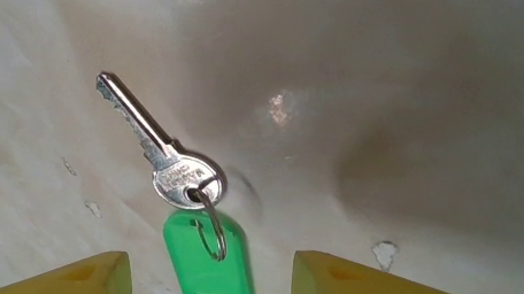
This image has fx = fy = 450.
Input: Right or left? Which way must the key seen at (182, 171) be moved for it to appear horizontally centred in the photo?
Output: right
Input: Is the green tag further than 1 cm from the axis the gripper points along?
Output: yep
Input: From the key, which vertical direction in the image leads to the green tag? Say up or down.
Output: down
